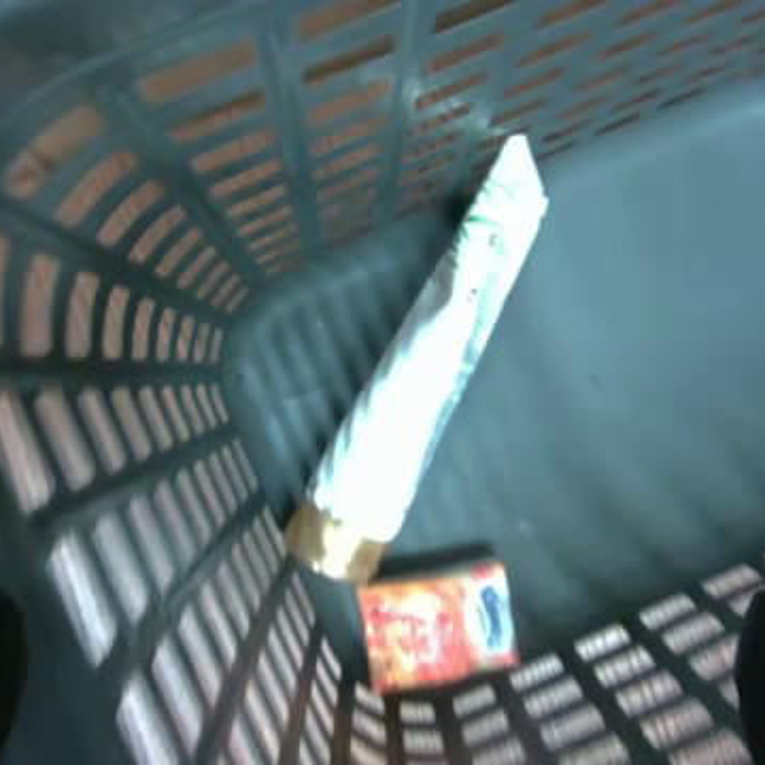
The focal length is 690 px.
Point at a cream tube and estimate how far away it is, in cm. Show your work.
Location: (375, 464)
Edges: (323, 573), (524, 139)
Size in the image = sqrt((524 - 323)^2 + (573 - 139)^2) = 478 px
Physical size: about 21.5 cm
Distance = focal length * physical size / size in the image = 690 * 21.5 / 478 = 31.0 cm
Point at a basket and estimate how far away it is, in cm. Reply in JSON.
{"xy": [120, 241], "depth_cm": 19.9}
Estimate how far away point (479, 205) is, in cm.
30.0
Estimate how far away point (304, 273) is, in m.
0.349
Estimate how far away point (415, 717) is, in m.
0.330
